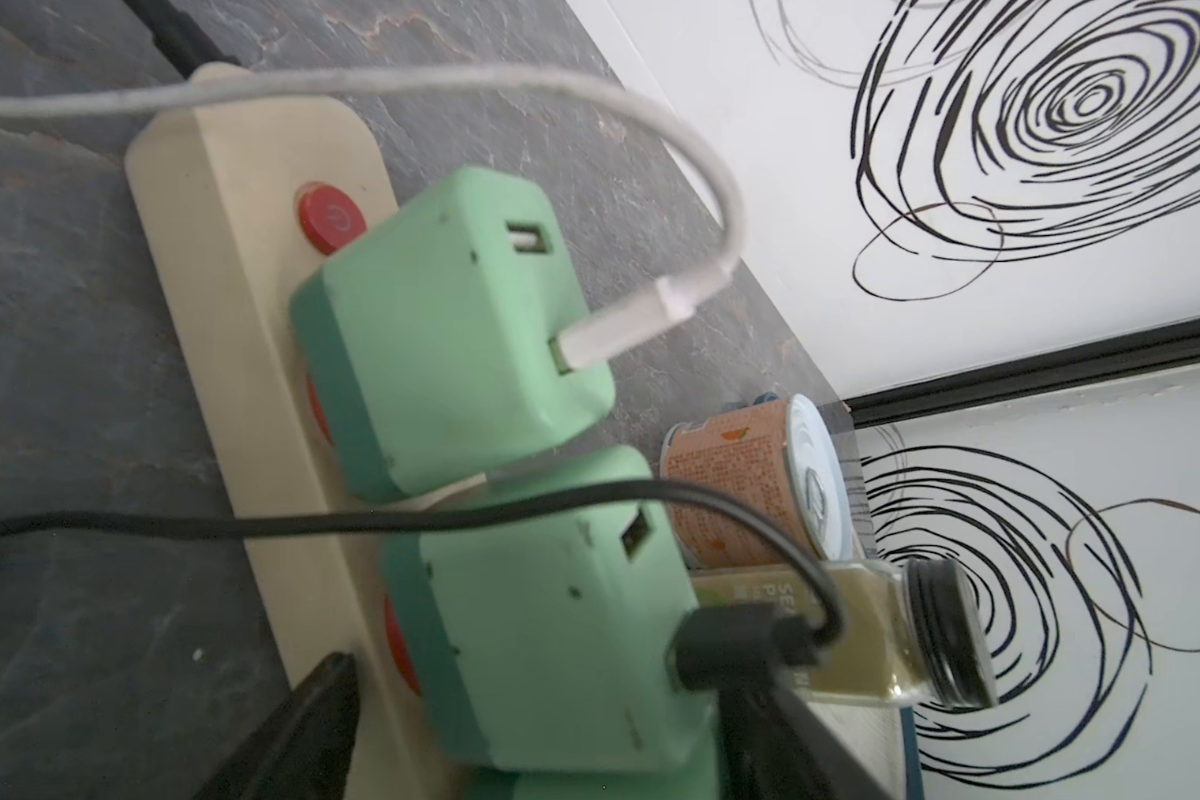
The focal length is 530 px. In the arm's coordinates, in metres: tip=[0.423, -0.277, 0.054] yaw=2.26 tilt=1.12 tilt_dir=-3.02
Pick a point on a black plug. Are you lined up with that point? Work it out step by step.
Black plug: at (738, 644)
Spot straight below the gripper: (540, 668)
Error right in the picture ≈ -0.002 m
Error up in the picture ≈ 0.005 m
Picture right, in the arm's axes = (cos(yaw), sin(yaw)) = (cos(2.26), sin(2.26)) = (-0.636, 0.772)
Picture up, in the arm's axes = (-sin(yaw), cos(yaw)) = (-0.772, -0.636)
Move = error right × picture right + error up × picture up = -0.002 × (-0.636, 0.772) + 0.005 × (-0.772, -0.636) = (-0.003, -0.005) m
Goal = tip + move = (0.423, -0.277) + (-0.003, -0.005) = (0.420, -0.282) m
Distance to move = √((-0.003)² + (-0.005)²) = 0.006 m
Lined up (within 0.02 m)? 0.006 < 0.02, so yes
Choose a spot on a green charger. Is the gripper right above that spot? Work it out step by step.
Green charger: at (526, 628)
Spot straight below the gripper: (540, 668)
Error right in the picture ≈ -0.019 m
Error up in the picture ≈ 0.007 m
Picture right, in the arm's axes = (cos(yaw), sin(yaw)) = (cos(2.26), sin(2.26)) = (-0.636, 0.772)
Picture up, in the arm's axes = (-sin(yaw), cos(yaw)) = (-0.772, -0.636)
Move = error right × picture right + error up × picture up = -0.019 × (-0.636, 0.772) + 0.007 × (-0.772, -0.636) = (0.007, -0.019) m
Goal = tip + move = (0.423, -0.277) + (0.007, -0.019) = (0.430, -0.296) m
Distance to move = √(0.007² + (-0.019)²) = 0.02025 m
Lined up (within 0.02 m)? 0.02025 ≥ 0.02, so no
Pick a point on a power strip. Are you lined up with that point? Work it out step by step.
Power strip: at (230, 217)
Spot straight below the gripper: (540, 668)
Error right in the picture ≈ -0.059 m
Error up in the picture ≈ 0.070 m
Picture right, in the arm's axes = (cos(yaw), sin(yaw)) = (cos(2.26), sin(2.26)) = (-0.636, 0.772)
Picture up, in the arm's axes = (-sin(yaw), cos(yaw)) = (-0.772, -0.636)
Move = error right × picture right + error up × picture up = -0.059 × (-0.636, 0.772) + 0.070 × (-0.772, -0.636) = (-0.017, -0.090) m
Goal = tip + move = (0.423, -0.277) + (-0.017, -0.090) = (0.406, -0.367) m
Distance to move = √((-0.017)² + (-0.090)²) = 0.092 m
Lined up (within 0.02 m)? 0.092 ≥ 0.02, so no
